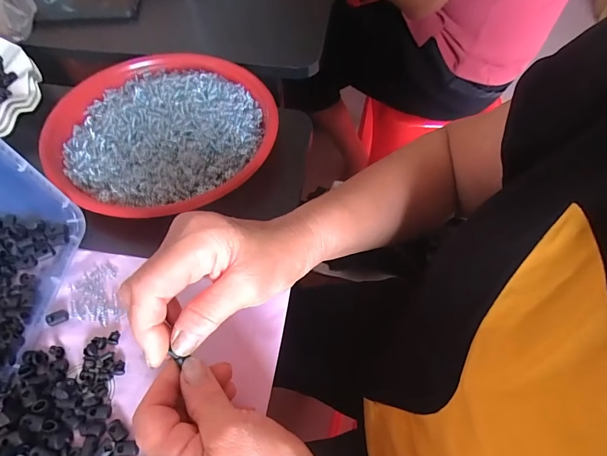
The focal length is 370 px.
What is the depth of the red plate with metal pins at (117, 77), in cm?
39.3
